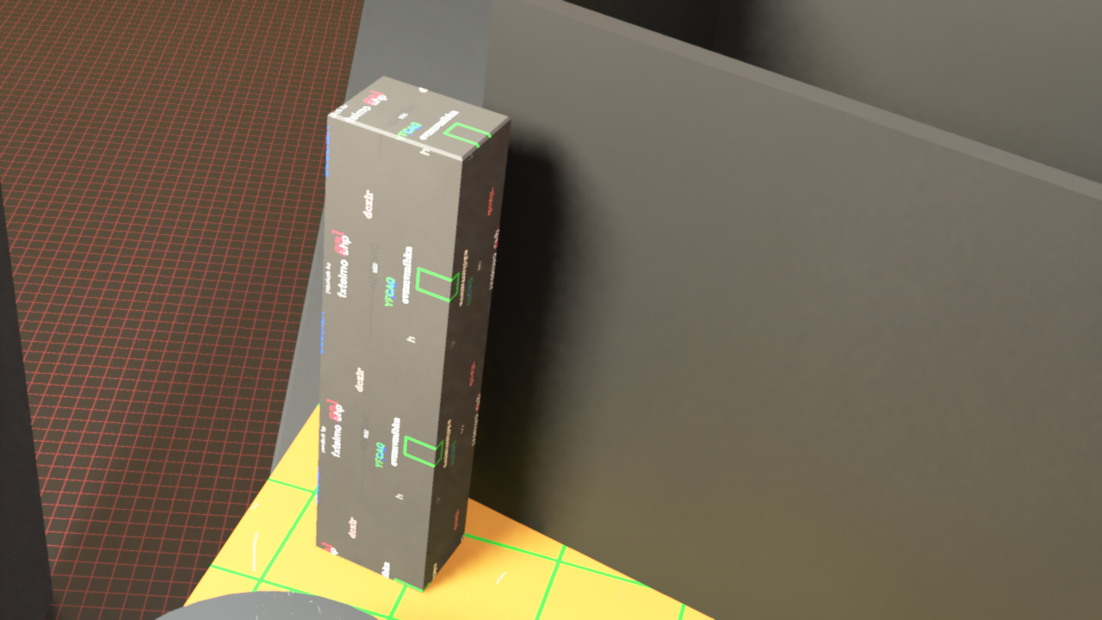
**Question:** Estimate the camera's range to the box @ (405, 323).
[1] 18.5 inches [2] 37.8 inches
**Answer:** 1

**Question:** If you measured straight from the box @ (405, 323) to the spot at pixel (318, 292) with a ruler, what would you get?
[1] 17.6 inches [2] 9.0 inches
**Answer:** 2

**Question:** Would you say the spot at pixel (872, 351) or the spot at pixel (616, 428) is farther from the camera?
[1] the spot at pixel (616, 428) [2] the spot at pixel (872, 351)
**Answer:** 1

**Question:** The spot at pixel (557, 233) — depth?
[1] 5.1 inches [2] 9.9 inches [3] 19.4 inches
**Answer:** 3

**Question:** Between the spot at pixel (557, 233) and the spot at pixel (868, 384), how far is it?
[1] 4.7 inches [2] 7.7 inches [3] 12.5 inches
**Answer:** 1

**Question:** Quick one: the spot at pixel (1007, 550) or the spot at pixel (645, 580), which is farther out from the camera?
[1] the spot at pixel (645, 580) [2] the spot at pixel (1007, 550)
**Answer:** 1

**Question:** Is it more than 10 inches from the camera to the spot at pixel (868, 384)?
[1] Yes [2] No
**Answer:** 1

**Question:** If you measured straight from the spot at pixel (872, 351) to the spot at pixel (616, 428) with a ruler, what would you get?
[1] 1.0 inches [2] 4.4 inches [3] 2.1 inches
**Answer:** 2

